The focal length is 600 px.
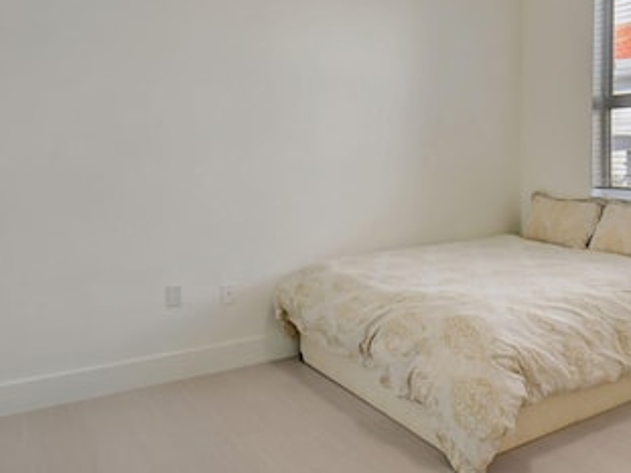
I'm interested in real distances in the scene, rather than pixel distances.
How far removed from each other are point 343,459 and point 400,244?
1.67 m

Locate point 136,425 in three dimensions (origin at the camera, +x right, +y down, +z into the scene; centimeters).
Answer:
(-71, 76, 270)

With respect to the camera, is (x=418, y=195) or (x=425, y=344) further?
(x=418, y=195)

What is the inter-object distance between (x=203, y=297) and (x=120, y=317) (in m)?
0.39

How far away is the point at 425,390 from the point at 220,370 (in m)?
1.33

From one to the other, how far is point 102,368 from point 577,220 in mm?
2788

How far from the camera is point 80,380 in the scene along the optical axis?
2.95 metres

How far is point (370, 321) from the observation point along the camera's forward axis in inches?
103

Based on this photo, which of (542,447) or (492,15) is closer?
(542,447)

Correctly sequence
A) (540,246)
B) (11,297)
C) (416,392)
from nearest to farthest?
(416,392) → (11,297) → (540,246)

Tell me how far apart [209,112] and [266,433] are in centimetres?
155

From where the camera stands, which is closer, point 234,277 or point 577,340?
point 577,340

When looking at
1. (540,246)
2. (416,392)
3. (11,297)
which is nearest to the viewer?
(416,392)

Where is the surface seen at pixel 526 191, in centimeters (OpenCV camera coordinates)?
(154, -32, 419)

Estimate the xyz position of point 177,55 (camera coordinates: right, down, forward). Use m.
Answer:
(-0.67, -0.90, 2.97)

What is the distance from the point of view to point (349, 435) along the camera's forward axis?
2538mm

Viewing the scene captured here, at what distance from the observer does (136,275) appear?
9.93 feet

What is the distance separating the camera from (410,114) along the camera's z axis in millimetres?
3713

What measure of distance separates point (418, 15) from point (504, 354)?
2365 mm

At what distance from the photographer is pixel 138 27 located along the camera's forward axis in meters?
2.87

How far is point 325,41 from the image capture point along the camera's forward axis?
335 cm

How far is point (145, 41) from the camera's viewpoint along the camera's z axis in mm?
2895

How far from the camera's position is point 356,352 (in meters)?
2.69
